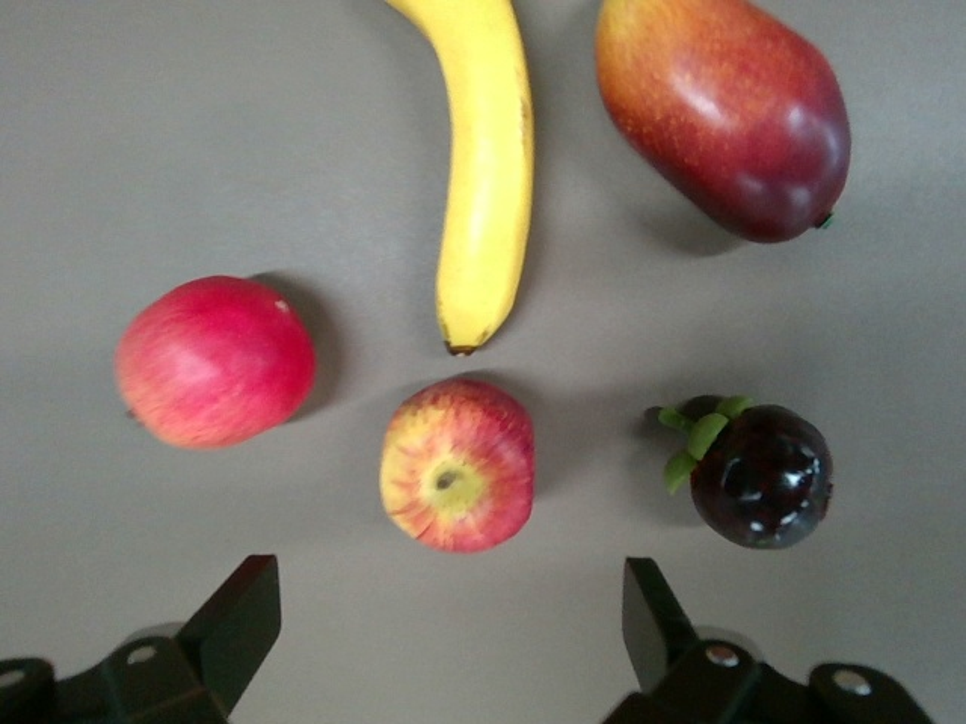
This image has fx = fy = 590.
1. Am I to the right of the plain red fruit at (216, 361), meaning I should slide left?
Yep.
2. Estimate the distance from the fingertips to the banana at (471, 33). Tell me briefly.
My estimate: 20.2 cm.
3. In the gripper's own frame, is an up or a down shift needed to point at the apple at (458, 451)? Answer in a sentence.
In the gripper's frame, pointing straight at the apple at (458, 451) requires the gripper to move up.
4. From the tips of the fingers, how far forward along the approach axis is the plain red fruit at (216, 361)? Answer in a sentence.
The plain red fruit at (216, 361) is 7.0 cm ahead.
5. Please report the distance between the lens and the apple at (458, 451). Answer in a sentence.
That's 23.7 cm.
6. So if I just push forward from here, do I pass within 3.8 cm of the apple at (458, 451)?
Yep.
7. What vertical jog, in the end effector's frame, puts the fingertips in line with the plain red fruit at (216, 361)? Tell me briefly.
Just 5.9 cm up.
